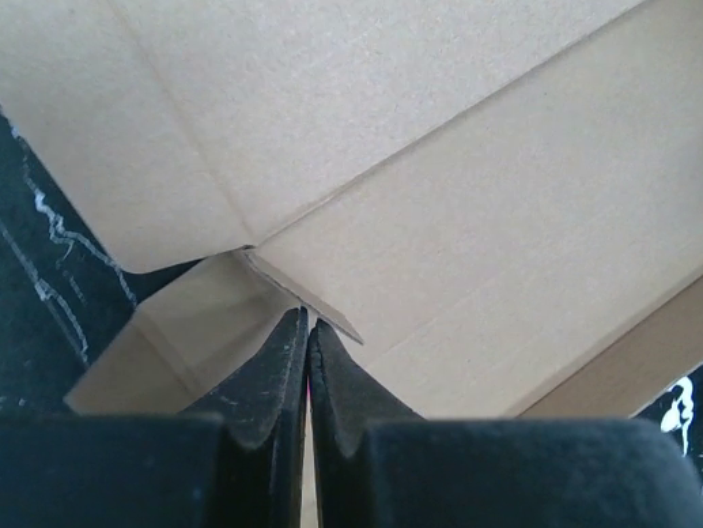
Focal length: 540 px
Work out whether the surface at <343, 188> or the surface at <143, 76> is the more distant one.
the surface at <343, 188>
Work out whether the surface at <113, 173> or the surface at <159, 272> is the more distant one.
the surface at <159, 272>
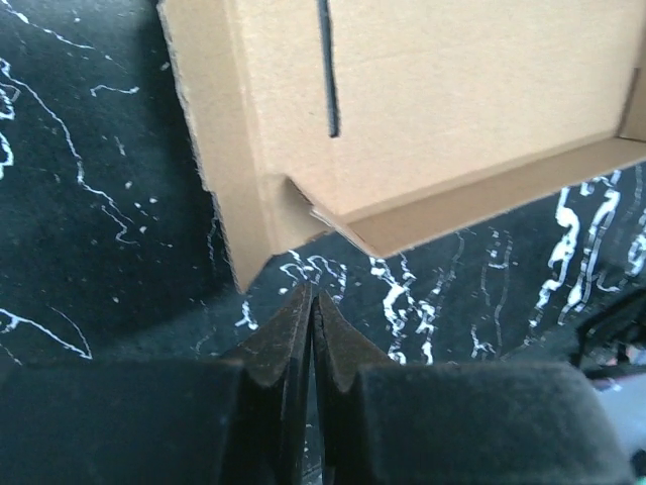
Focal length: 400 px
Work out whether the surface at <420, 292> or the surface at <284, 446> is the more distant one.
the surface at <420, 292>
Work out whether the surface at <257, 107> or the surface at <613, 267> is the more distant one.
the surface at <613, 267>
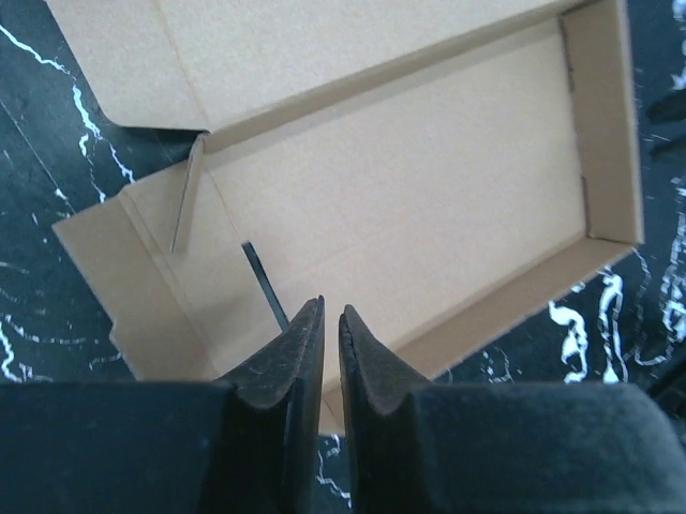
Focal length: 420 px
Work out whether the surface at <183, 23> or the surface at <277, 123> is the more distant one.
the surface at <277, 123>
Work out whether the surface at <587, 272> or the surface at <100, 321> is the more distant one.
the surface at <587, 272>
